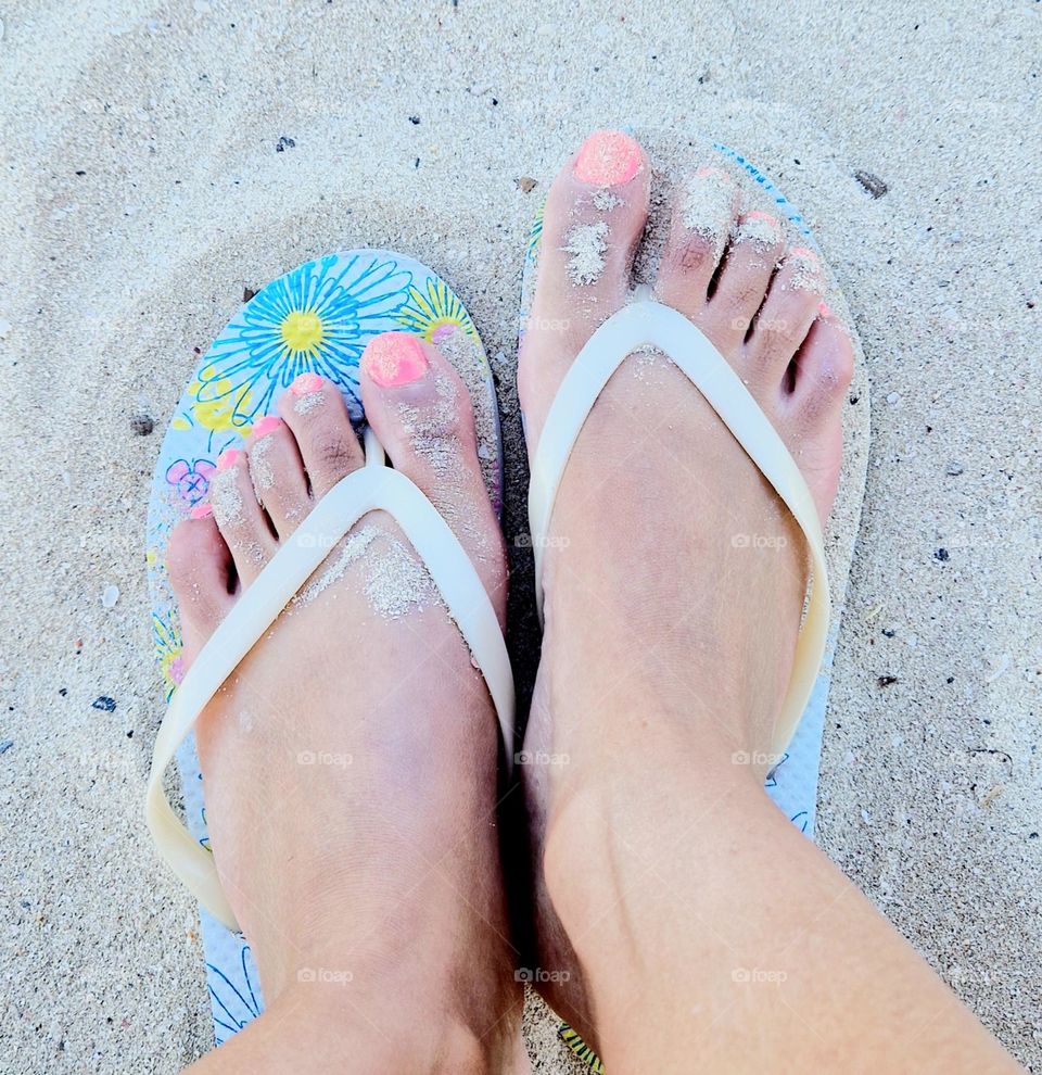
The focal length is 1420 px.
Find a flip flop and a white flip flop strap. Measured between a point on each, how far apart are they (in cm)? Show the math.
Flip flop: pixel (760, 446), depth: about 39.8 cm
White flip flop strap: pixel (271, 606), depth: about 39.6 cm
Offset across the image: about 14.4 cm
Depth offset = 39.8 - 39.6 = 0.2 cm
Distance = sqrt(offset across the image^2 + depth offset^2) = sqrt(14.4^2 + 0.2^2) = 14.4 cm
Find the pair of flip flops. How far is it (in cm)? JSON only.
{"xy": [334, 346], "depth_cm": 42.3}
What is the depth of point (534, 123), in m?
0.428
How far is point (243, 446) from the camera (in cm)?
42.7
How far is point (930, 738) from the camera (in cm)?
40.5
